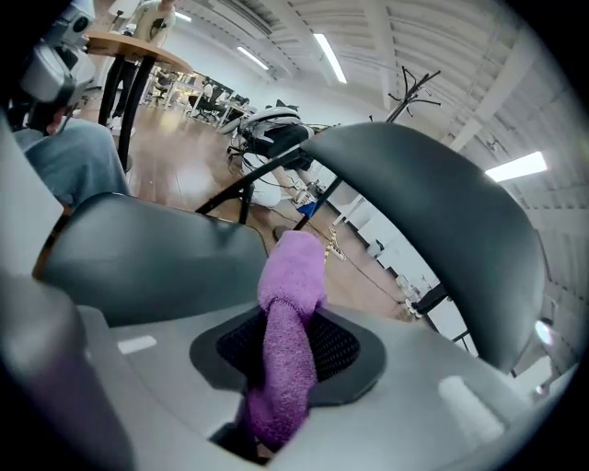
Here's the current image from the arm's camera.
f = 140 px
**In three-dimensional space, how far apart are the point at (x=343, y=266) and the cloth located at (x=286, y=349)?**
Approx. 1523 millimeters.

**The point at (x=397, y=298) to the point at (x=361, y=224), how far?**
Approx. 1649 millimeters.

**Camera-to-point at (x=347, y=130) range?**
Approx. 219 millimeters.

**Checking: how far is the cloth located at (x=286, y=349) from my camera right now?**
Approx. 61 millimeters.

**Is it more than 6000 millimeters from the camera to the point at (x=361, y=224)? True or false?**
False.

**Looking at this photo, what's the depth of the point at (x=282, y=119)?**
Approx. 825 millimeters.

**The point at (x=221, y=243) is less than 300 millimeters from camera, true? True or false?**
True.

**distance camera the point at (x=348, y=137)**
Approx. 208 millimeters.

